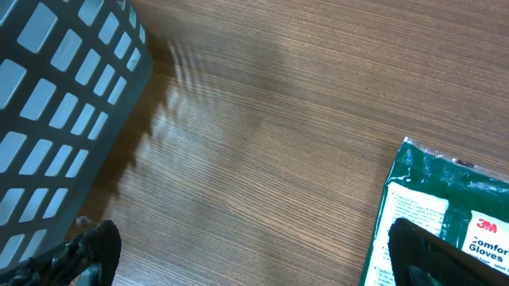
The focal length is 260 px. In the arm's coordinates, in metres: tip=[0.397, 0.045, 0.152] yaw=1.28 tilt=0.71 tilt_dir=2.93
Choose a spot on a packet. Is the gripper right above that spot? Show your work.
Packet: at (444, 193)
Going straight down, the gripper lands at: (265, 219)
Offset right in the image: about 0.164 m
Offset up in the image: about 0.024 m
Image right, in the arm's axes = (cos(yaw), sin(yaw)) = (cos(1.28), sin(1.28)) = (0.287, 0.958)
Image up, in the arm's axes = (-sin(yaw), cos(yaw)) = (-0.958, 0.287)
Move = offset right * image right + offset up * image up = 0.164 * (0.287, 0.958) + 0.024 * (-0.958, 0.287) = (0.024, 0.164) m
Target = tip + move = (0.397, 0.045) + (0.024, 0.164) = (0.421, 0.209) m
Distance to move = sqrt(0.024^2 + 0.164^2) = 0.166 m
Lined up (within 0.02 m)? 0.166 >= 0.02, so no
